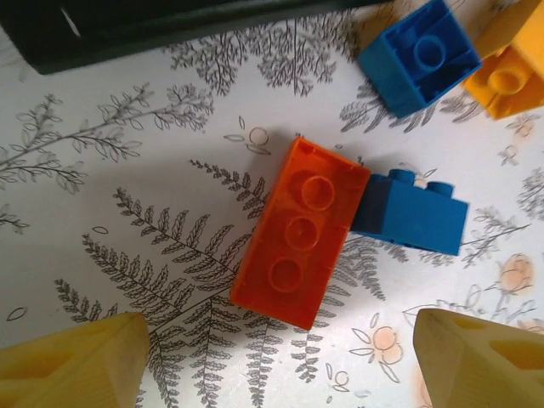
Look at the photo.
**Compared with the spot now at the image centre, does the blue brick at (411, 212) slip out of the picture later or earlier when the camera turns left?**
Earlier.

**Is a leftward sweep from the image centre the one that risks meeting the blue brick at (411, 212)?**
No.

